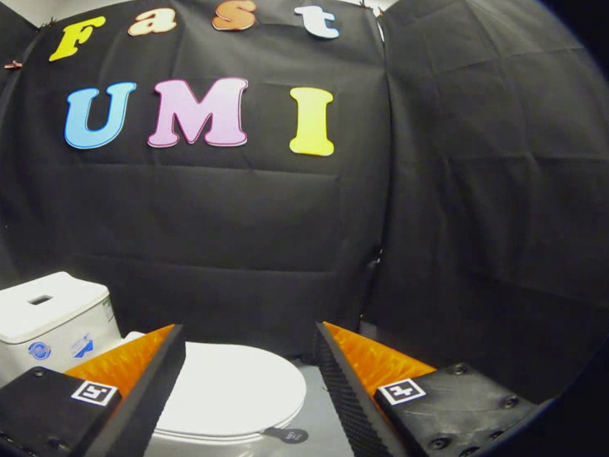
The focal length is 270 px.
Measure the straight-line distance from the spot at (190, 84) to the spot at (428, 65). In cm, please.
92.7 cm

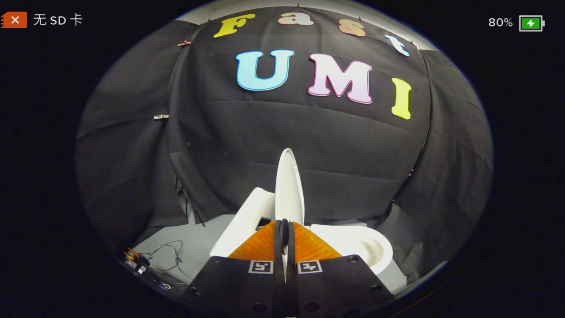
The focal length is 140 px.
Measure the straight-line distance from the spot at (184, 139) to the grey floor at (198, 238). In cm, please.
111.4 cm

